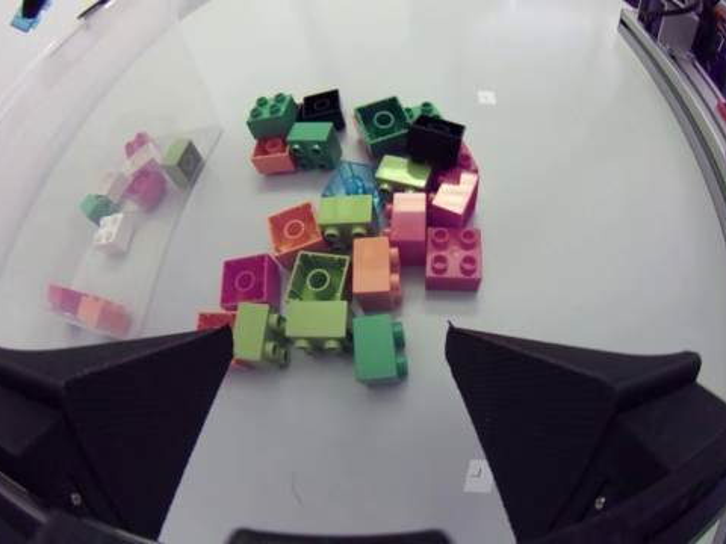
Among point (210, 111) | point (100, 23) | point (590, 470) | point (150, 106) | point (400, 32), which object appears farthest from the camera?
point (400, 32)

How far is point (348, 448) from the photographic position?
170 mm

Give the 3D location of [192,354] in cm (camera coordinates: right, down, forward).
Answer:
(-4.2, 2.1, 7.6)

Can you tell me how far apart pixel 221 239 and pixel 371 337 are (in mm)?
147

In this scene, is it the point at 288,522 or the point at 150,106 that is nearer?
the point at 288,522

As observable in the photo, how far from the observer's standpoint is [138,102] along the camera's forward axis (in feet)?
0.596

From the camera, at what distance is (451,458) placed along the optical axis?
158mm

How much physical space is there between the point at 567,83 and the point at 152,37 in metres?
0.365

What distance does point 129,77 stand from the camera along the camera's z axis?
0.539ft

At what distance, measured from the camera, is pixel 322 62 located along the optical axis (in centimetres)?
32.2

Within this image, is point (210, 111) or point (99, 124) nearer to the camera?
point (99, 124)

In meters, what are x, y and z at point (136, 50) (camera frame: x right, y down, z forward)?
(-0.155, -0.152, 0.162)

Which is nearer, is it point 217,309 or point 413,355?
point 413,355

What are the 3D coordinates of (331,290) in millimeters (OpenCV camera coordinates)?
(-17, 11, 192)

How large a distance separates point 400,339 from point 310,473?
0.092 metres

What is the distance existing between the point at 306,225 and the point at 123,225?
130 mm

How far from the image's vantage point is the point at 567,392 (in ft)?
0.172

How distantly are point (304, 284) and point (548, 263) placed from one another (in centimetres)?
15.0

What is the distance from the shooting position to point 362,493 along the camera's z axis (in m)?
0.158

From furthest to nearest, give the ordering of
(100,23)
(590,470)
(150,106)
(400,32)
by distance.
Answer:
1. (400,32)
2. (150,106)
3. (100,23)
4. (590,470)

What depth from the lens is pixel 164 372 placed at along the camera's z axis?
2.46 inches

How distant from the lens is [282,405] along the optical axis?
18.5 cm
